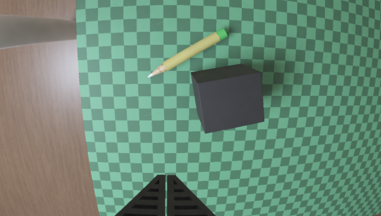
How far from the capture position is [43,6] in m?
0.917

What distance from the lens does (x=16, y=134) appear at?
3.581 ft

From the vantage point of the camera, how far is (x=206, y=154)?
448mm

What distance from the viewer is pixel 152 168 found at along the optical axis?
0.446m

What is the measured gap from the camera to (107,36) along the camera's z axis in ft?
1.202

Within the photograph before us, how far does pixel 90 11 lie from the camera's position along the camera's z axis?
0.350 meters

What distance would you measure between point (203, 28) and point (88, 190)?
3.964ft

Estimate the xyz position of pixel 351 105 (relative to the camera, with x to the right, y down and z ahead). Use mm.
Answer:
(360, -2, 454)

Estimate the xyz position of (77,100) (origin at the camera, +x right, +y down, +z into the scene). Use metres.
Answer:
(-0.544, -0.034, 1.074)

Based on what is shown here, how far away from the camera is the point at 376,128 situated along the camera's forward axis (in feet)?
1.587

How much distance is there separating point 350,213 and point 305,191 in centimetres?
24.6

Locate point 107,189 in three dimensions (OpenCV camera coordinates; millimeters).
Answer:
(-167, 169, 454)

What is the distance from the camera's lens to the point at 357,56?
0.421 meters

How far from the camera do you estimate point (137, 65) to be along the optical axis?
386 mm

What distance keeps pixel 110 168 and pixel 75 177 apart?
3.095 feet
